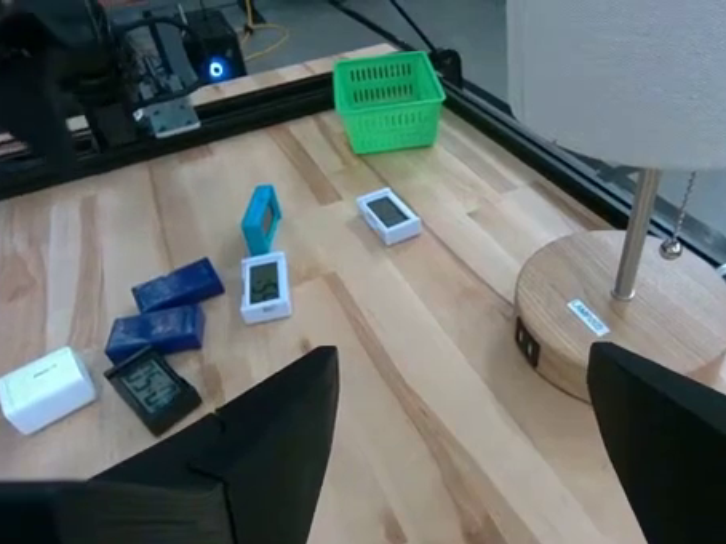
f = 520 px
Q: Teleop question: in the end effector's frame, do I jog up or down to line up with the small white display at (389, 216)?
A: down
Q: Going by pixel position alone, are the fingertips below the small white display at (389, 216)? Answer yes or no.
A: yes
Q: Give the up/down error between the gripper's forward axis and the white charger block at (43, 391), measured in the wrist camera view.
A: down 120mm
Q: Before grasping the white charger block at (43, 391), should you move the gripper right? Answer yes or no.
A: no
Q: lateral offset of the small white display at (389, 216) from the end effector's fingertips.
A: left 44mm
